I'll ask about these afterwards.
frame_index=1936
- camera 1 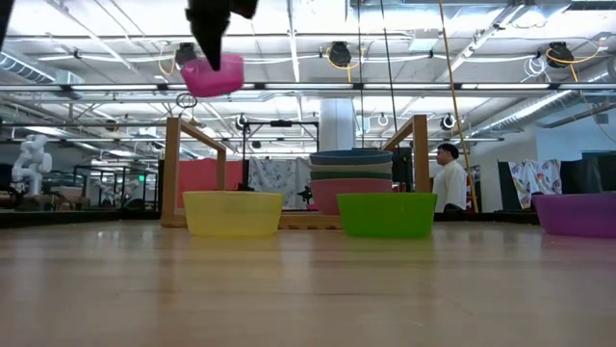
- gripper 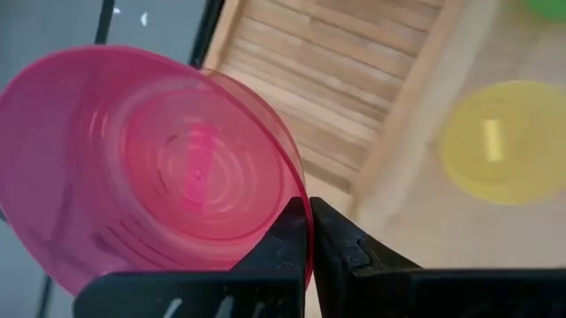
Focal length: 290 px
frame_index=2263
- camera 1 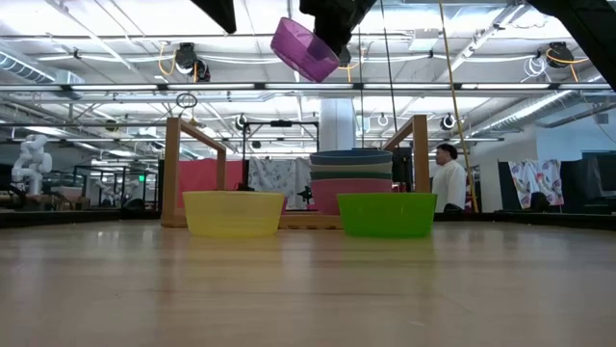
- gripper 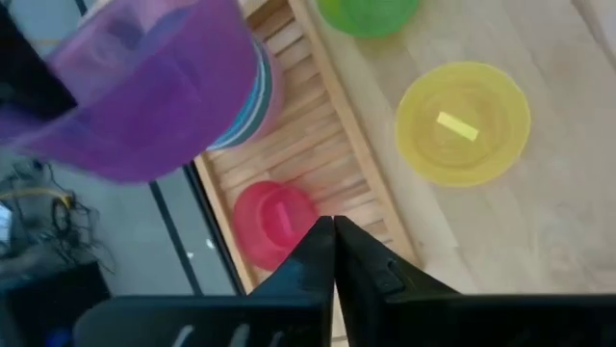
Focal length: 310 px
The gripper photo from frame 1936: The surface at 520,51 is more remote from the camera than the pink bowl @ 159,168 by 6.6 inches.
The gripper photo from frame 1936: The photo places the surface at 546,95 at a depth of 10.8 inches.
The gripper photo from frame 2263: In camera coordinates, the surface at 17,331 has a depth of 64.5 inches.
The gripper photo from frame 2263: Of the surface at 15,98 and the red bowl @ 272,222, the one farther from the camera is the red bowl @ 272,222.
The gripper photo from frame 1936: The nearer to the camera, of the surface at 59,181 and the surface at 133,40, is the surface at 59,181.
